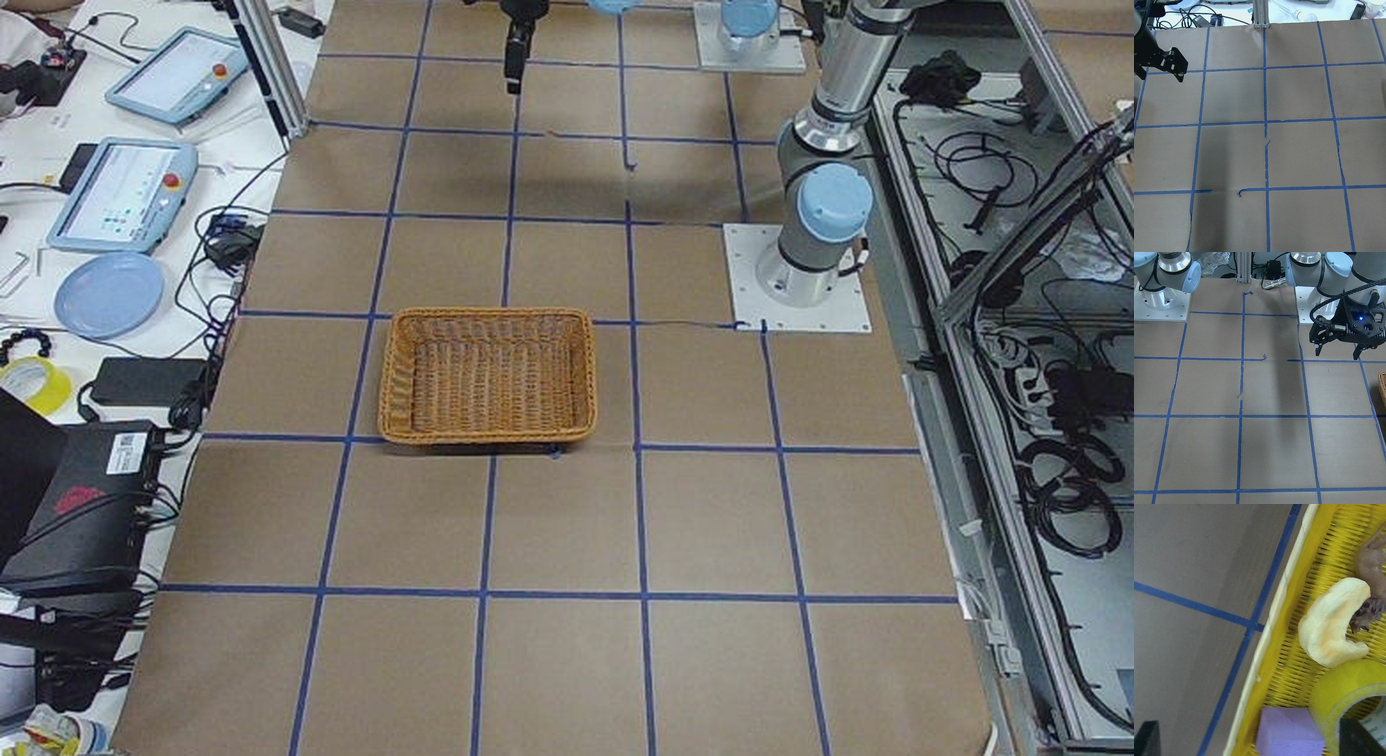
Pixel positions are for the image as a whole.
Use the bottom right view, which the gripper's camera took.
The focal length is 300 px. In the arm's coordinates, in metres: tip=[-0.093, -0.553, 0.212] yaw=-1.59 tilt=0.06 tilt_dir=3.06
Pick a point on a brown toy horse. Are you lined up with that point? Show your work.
Brown toy horse: pixel (1380, 578)
Where the gripper would land: (1237, 638)
Error right in the image ≈ 0.153 m
Error up in the image ≈ 0.072 m
Image right, in the arm's axes = (cos(yaw), sin(yaw)) = (cos(-1.59), sin(-1.59)) = (-0.019, -1.000)
Image up, in the arm's axes = (-sin(yaw), cos(yaw)) = (1.000, -0.019)
Move = error right × image right + error up × image up = 0.153 × (-0.019, -1.000) + 0.072 × (1.000, -0.019) = (0.069, -0.154) m
Target = tip + move = (-0.093, -0.553) + (0.069, -0.154) = (-0.024, -0.707) m
Distance to move = √(0.069² + (-0.154)²) = 0.169 m
Lined up (within 0.02 m)? 0.169 ≥ 0.02, so no
